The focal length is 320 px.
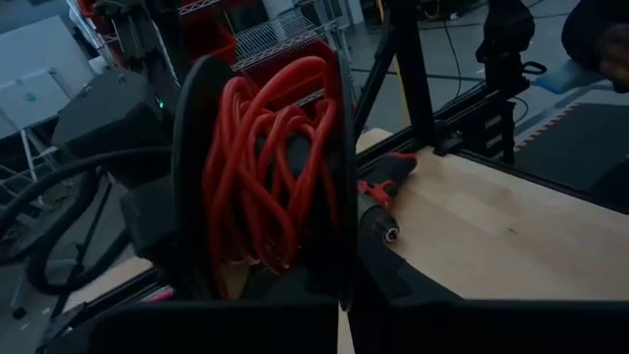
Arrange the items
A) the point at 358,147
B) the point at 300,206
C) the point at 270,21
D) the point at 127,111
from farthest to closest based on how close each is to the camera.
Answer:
1. the point at 270,21
2. the point at 358,147
3. the point at 127,111
4. the point at 300,206

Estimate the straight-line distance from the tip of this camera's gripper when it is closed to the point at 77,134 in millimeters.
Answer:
184

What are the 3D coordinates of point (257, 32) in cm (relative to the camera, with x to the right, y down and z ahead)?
(-36.6, -90.3, 194.9)

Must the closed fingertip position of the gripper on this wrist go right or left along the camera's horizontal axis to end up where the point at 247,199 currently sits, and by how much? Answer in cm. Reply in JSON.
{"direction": "left", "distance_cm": 3.0}

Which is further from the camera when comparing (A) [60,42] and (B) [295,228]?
(A) [60,42]

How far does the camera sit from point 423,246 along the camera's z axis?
0.420m

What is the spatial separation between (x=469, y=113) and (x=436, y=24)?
15.212 ft

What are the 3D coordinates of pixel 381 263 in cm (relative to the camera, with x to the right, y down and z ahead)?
(1.5, 1.9, 7.4)

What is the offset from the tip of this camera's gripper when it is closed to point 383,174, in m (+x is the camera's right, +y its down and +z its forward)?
(0.100, -0.028, 0.413)

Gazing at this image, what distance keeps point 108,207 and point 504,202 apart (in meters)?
3.640

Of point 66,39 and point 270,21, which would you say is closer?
point 270,21

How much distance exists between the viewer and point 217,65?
0.111 metres

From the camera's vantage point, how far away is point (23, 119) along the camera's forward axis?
3819 millimetres

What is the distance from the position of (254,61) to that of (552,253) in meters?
1.742

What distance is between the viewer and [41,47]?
3.738 m

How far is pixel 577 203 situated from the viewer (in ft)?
1.281

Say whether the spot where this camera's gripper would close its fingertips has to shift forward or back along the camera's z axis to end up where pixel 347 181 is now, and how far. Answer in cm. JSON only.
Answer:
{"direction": "back", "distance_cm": 2.3}

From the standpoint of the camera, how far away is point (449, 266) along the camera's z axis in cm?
37.9

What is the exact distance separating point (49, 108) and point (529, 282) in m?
5.131

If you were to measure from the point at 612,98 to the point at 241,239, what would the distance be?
254.2 cm

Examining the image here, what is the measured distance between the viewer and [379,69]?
0.540 m

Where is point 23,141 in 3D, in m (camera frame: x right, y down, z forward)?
(-3.525, -0.465, 3.784)

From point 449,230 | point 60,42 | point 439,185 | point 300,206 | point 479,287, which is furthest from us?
point 60,42

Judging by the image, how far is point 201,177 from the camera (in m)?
0.097

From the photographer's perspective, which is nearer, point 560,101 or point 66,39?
point 560,101

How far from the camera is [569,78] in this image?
64.3 cm

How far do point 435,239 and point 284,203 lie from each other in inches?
14.78
